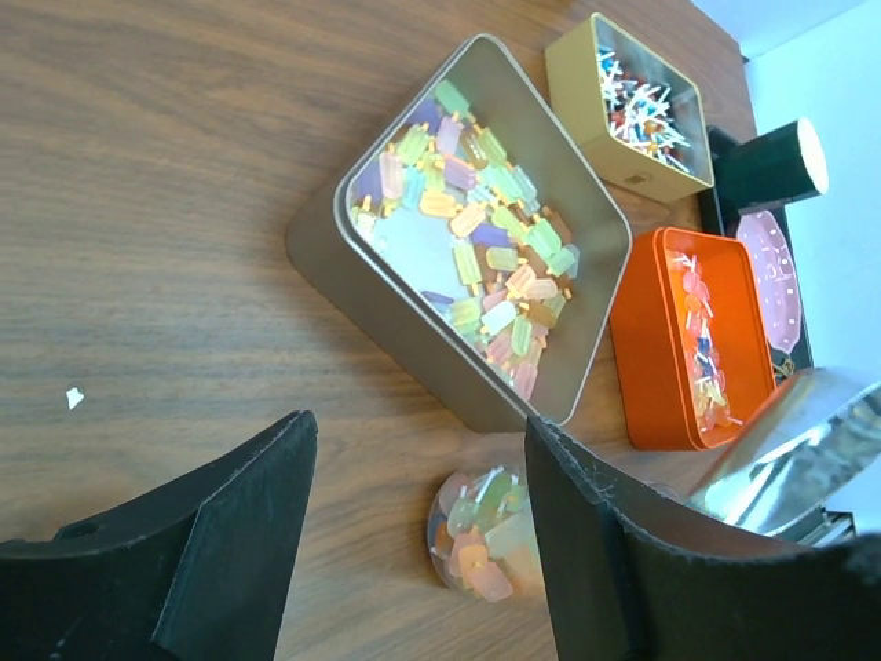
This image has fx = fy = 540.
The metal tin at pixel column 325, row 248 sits 0.137 m from the gripper's fingertips.
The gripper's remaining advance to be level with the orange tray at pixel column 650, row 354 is 0.198 m.
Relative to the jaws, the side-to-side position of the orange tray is 0.174 m to the right.
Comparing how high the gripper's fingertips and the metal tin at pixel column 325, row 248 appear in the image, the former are lower.
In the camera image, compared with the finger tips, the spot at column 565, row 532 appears lower.
